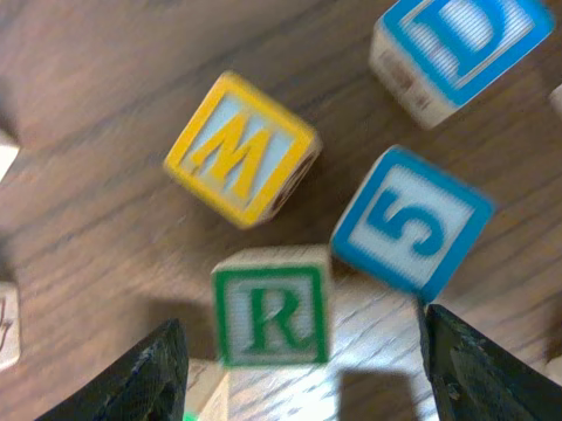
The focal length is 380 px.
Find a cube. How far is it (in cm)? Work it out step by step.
Location: (413, 220)
Endpoints: (357, 193), (462, 258)
Size in pixels = sqrt((462 - 357)^2 + (258 - 193)^2) = 123 px
Real size: about 3.0 cm
Distance from the camera = focal length * real size / size in pixels = 380 * 3.0 / 123 = 9.3 cm
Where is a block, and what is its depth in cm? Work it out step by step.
Location: (247, 147)
Endpoints: (208, 202), (277, 103)
Size in pixels = sqrt((277 - 208)^2 + (202 - 103)^2) = 121 px
Real size: about 3.1 cm
Distance from the camera = focal length * real size / size in pixels = 380 * 3.1 / 121 = 9.7 cm
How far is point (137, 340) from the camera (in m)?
0.138
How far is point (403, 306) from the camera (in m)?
0.126
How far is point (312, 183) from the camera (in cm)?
12.8
